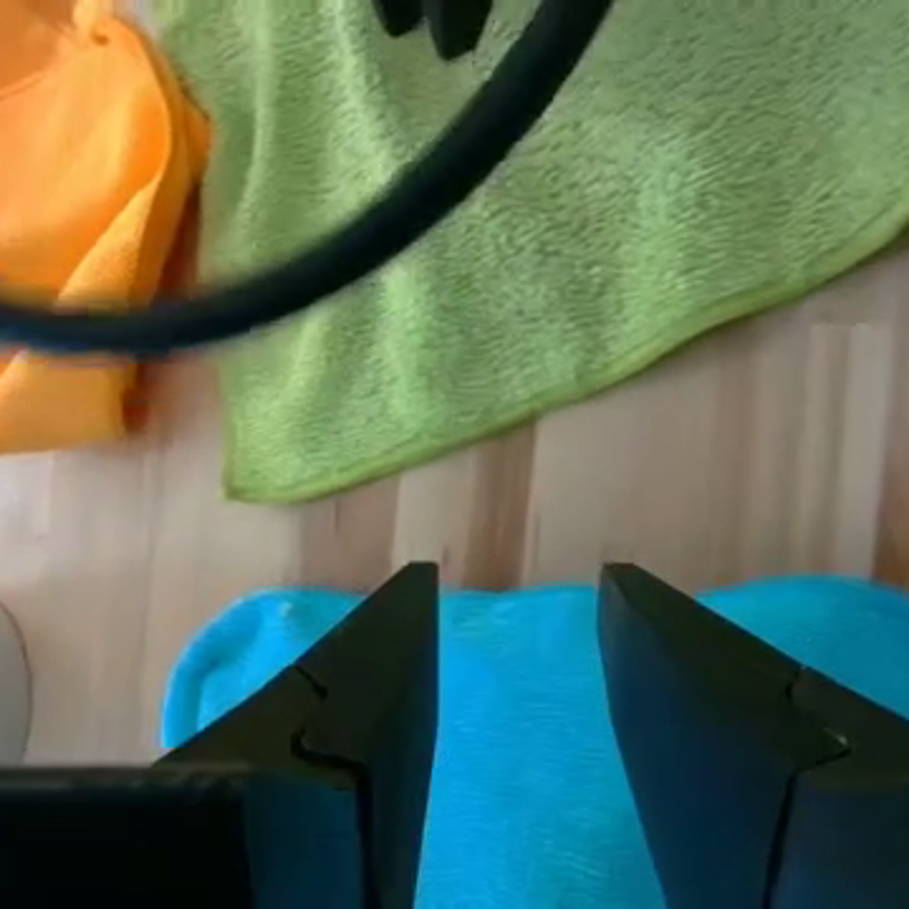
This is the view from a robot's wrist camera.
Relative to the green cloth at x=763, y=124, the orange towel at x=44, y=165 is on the left in the image.
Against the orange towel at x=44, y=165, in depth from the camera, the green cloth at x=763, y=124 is closer.
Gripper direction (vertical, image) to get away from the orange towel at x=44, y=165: down.
